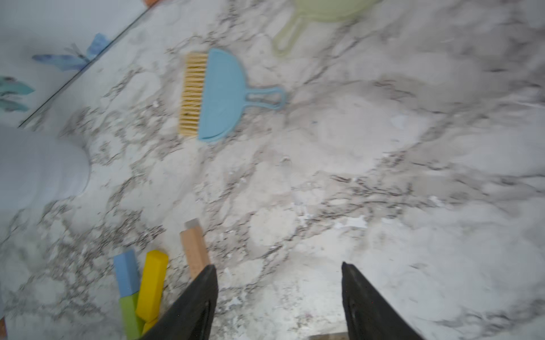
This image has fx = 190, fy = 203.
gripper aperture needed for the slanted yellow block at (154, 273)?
33 mm
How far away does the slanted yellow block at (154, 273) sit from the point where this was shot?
276 mm
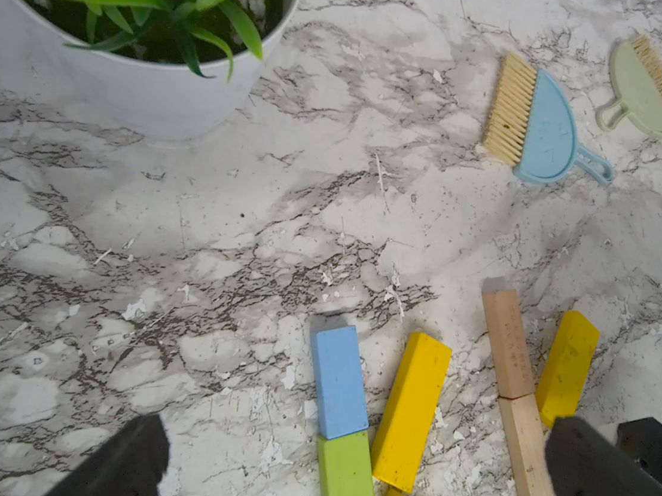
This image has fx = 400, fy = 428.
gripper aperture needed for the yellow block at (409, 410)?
34 mm
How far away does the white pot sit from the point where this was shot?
184 mm
